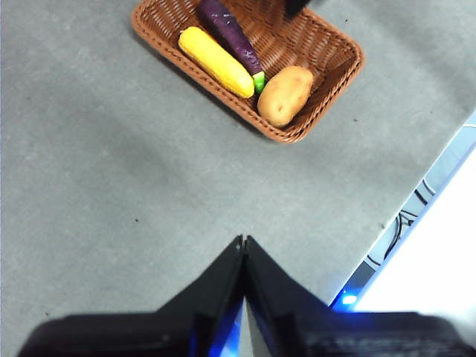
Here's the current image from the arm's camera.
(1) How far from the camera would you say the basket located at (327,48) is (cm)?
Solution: 49.8 cm.
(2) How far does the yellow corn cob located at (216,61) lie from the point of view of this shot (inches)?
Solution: 18.1 in.
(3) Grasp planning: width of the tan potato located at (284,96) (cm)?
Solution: 6.0 cm.
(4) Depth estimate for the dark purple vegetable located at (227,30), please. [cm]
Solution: 47.7 cm.
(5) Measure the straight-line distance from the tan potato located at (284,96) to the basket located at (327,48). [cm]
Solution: 11.2 cm.
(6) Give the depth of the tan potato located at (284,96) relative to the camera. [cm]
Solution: 45.8 cm.
